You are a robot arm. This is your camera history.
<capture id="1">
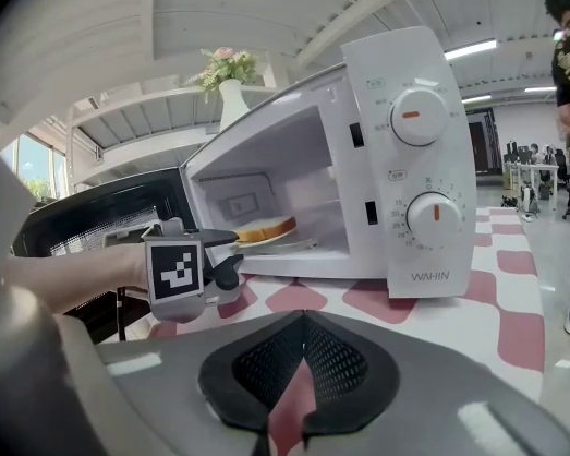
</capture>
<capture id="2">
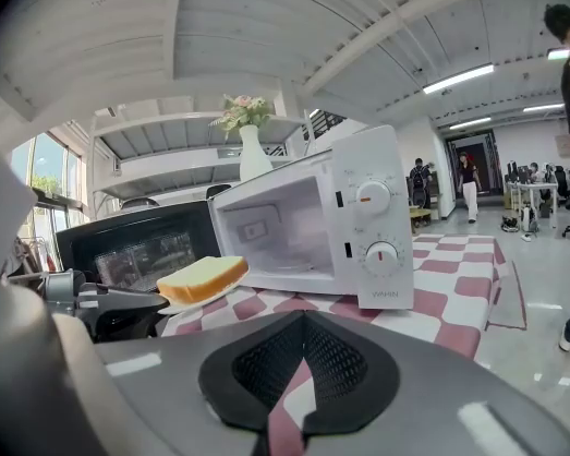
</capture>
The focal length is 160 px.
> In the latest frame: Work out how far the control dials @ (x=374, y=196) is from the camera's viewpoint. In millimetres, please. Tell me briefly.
Close to 162 mm.
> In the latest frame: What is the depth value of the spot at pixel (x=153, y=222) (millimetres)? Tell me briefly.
Looks like 313 mm.
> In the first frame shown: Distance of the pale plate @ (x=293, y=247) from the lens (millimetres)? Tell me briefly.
Somewhere near 271 mm.
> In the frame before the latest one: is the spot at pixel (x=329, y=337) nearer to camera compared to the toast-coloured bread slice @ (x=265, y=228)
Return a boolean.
true
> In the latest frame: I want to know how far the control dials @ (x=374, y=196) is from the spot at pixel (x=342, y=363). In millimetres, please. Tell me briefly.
They're about 158 mm apart.
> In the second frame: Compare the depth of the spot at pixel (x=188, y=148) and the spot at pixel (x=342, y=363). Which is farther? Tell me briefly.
That's the spot at pixel (x=188, y=148).
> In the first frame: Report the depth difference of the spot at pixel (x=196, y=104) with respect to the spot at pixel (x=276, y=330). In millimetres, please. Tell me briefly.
The spot at pixel (x=196, y=104) is farther by 1060 mm.
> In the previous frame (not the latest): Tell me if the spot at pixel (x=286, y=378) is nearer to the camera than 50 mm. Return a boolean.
false
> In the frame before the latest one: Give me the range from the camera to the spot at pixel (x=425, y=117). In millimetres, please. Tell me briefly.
Around 71 mm.
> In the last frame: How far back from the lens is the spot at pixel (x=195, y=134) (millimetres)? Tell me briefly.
Somewhere near 1394 mm.
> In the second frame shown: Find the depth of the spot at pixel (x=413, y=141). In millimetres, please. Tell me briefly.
Roughly 3315 mm.
